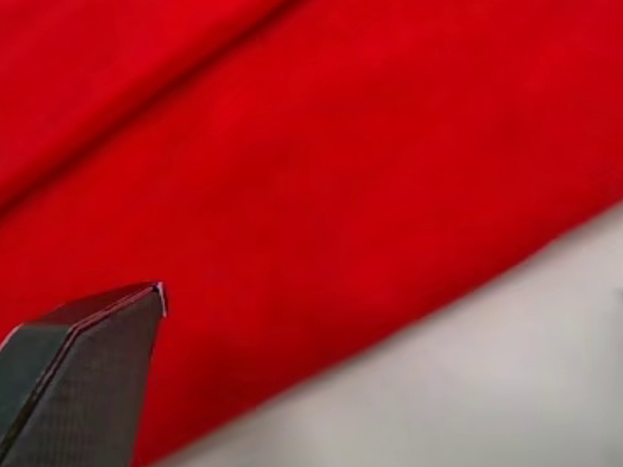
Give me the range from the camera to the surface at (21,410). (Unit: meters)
0.063 m.
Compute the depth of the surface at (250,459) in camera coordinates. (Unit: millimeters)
113 mm.
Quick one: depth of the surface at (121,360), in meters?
0.086 m.
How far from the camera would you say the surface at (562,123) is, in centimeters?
10.2 cm.
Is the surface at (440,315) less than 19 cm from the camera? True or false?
True.
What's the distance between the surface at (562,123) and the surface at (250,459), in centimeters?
7.6 cm.
